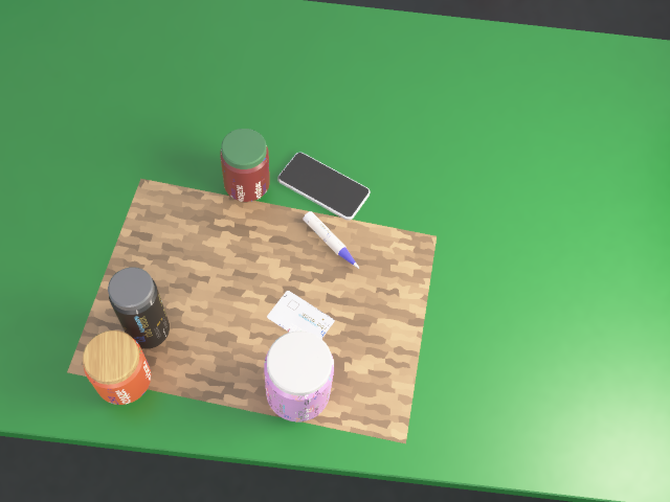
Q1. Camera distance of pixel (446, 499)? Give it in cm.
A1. 192.0 centimetres

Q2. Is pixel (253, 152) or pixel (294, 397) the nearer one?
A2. pixel (294, 397)

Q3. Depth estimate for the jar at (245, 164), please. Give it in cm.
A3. 112.0 centimetres

